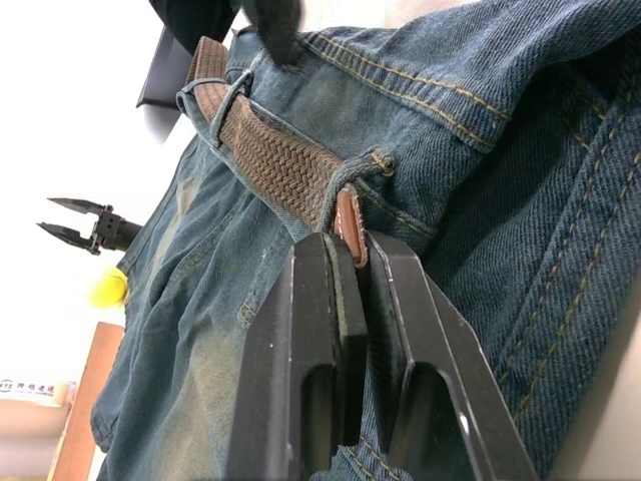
Need depth of the spot at pixel (174, 427) from the camera.
=> About 21.6 cm
Compute the depth of the spot at pixel (316, 254) in camera coordinates.
=> About 7.5 cm
Give me the range from the camera to the spot at pixel (458, 219).
=> About 10.7 cm
What's the distance to the spot at pixel (444, 219) from the camera position?
=> About 10.8 cm
